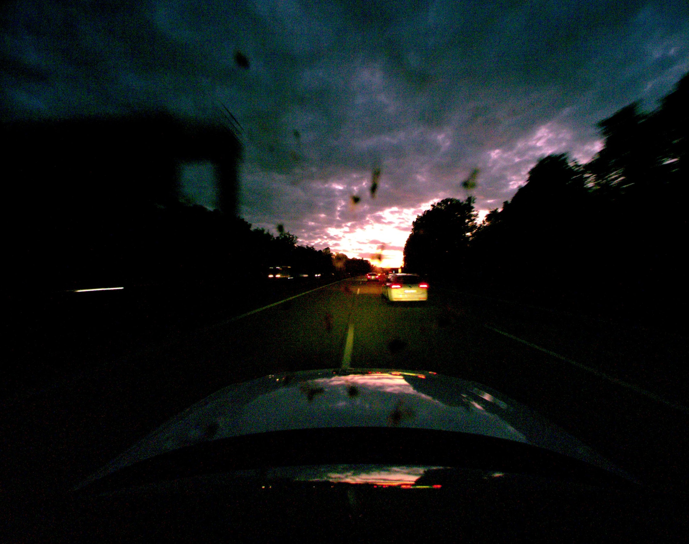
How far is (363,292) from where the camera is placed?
19271 mm

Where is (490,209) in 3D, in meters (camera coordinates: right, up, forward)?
(40.22, 16.95, 73.27)

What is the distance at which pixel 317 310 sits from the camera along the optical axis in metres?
10.4

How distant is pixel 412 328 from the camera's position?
6.77 metres

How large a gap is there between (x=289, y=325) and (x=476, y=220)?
274 ft

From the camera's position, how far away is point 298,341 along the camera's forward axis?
5.72 metres

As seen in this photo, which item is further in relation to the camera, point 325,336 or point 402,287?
point 402,287

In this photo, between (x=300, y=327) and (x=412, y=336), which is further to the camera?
(x=300, y=327)

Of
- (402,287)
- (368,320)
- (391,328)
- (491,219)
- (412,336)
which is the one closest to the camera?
(412,336)

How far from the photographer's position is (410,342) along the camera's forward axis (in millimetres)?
5421

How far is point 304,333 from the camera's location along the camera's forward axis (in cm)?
640

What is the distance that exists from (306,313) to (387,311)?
3.07m

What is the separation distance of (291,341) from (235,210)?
921 cm

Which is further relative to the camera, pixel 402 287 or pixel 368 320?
pixel 402 287

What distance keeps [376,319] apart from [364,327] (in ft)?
4.04

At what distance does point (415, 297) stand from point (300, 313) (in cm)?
443

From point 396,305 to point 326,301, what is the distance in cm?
440

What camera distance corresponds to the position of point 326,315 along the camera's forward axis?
354 inches

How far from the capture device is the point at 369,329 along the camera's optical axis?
667 cm

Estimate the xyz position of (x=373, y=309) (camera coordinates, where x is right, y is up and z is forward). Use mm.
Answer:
(960, -1548, 10481)

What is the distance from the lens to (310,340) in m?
5.77

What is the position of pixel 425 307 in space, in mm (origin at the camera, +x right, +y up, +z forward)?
(3198, -1515, 10811)

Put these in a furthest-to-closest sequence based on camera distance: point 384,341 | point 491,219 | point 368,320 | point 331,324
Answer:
point 491,219 → point 368,320 → point 331,324 → point 384,341
